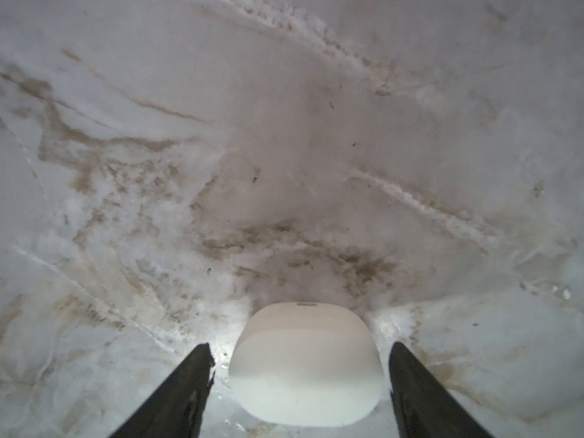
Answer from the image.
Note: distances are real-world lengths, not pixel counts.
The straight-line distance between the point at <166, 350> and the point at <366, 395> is 96 millimetres.
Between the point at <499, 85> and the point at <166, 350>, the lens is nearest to the point at <499, 85>.
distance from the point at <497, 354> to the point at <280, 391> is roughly 101 millimetres
